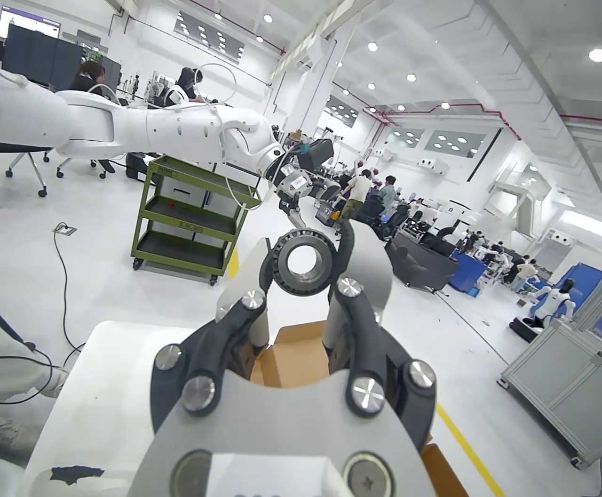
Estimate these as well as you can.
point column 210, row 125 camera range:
0.41 m
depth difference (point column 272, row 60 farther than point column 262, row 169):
5.46 m
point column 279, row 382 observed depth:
0.53 m
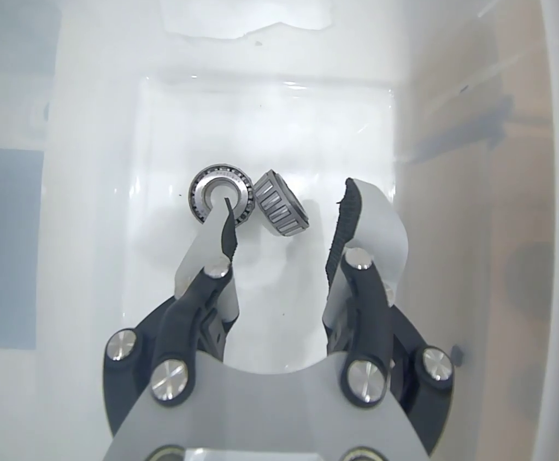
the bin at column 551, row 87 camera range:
0.07 m
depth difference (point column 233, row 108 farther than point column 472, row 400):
0.05 m
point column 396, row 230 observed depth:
0.10 m
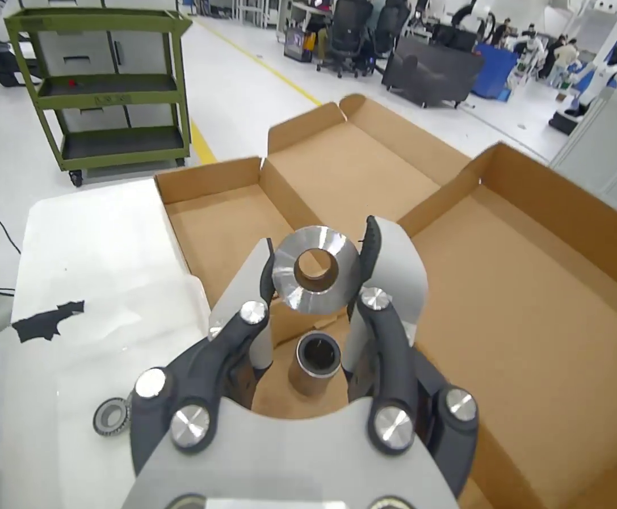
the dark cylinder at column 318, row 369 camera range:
0.30 m
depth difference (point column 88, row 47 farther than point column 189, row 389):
1.08 m
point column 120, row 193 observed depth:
0.51 m
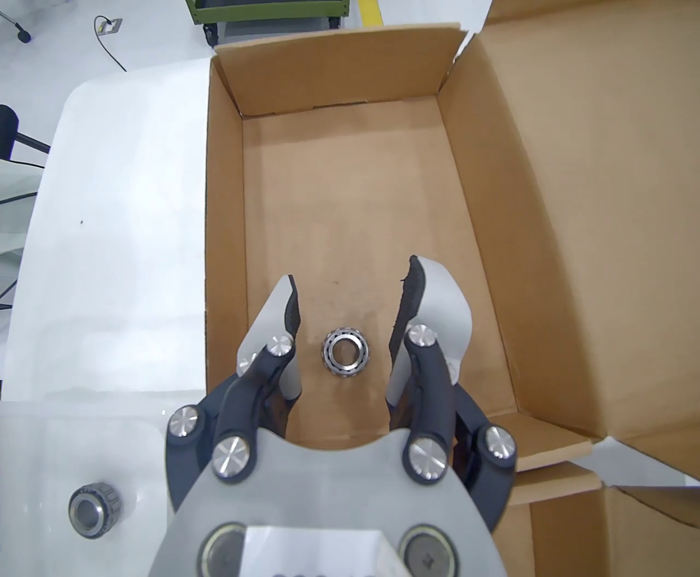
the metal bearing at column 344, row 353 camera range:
0.20 m
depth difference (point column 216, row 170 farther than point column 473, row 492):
0.13 m
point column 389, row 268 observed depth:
0.21 m
